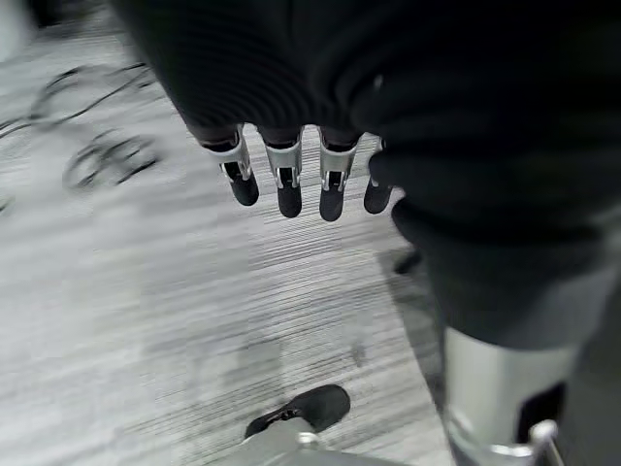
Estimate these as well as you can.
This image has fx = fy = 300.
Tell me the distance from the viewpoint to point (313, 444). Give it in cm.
30.6 cm.
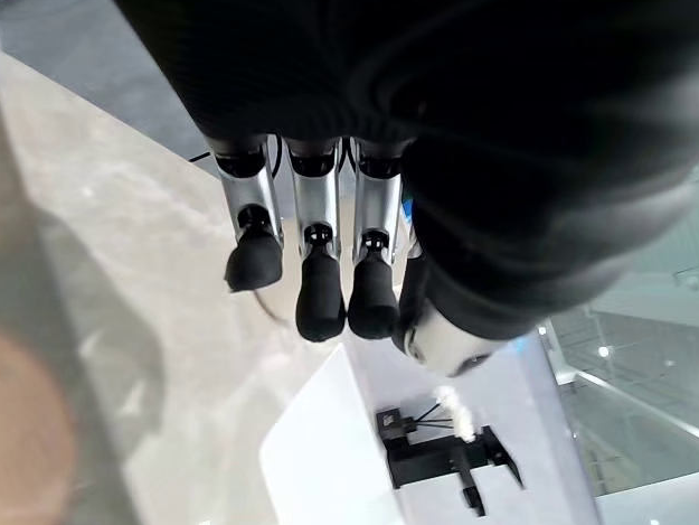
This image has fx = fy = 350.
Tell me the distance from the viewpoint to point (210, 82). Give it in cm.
7.3 cm.
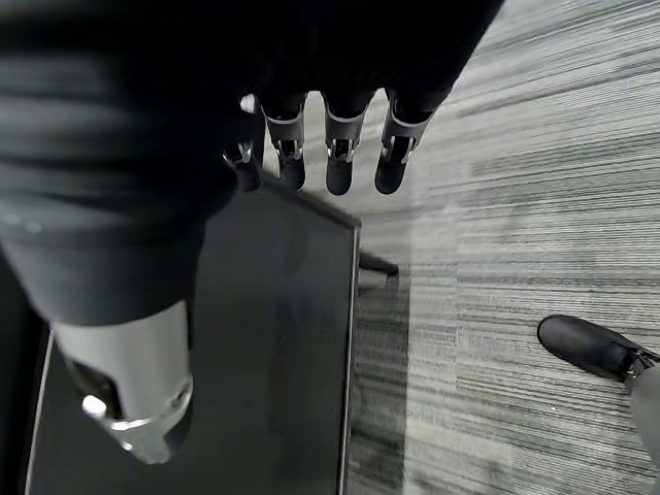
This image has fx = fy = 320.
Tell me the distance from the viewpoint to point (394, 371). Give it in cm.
64.2 cm.
